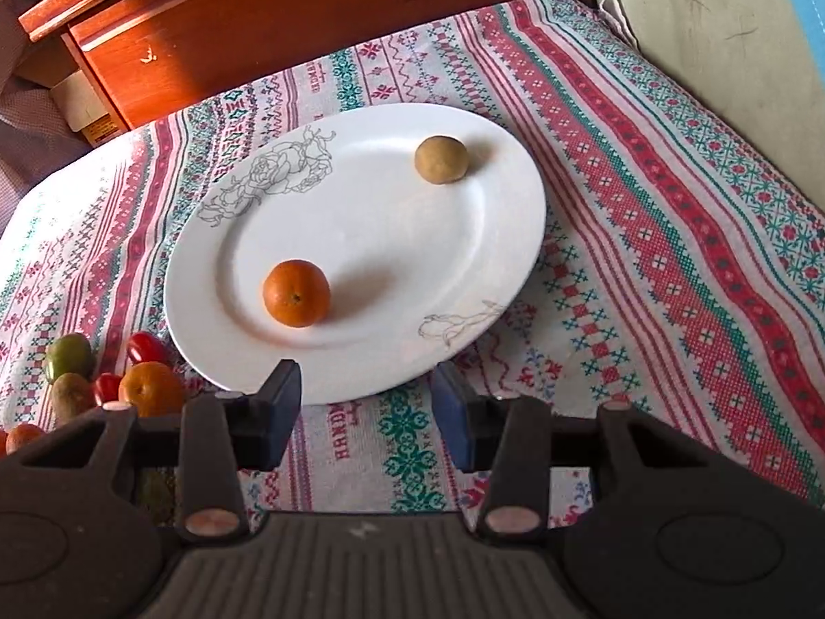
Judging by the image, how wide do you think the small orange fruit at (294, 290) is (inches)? around 1.2 in
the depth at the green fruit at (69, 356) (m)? around 0.249 m
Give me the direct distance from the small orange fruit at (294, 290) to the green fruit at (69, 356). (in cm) around 14.3 cm
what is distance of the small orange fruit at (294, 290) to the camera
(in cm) around 22.4 cm
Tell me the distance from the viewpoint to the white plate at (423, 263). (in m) around 0.234 m
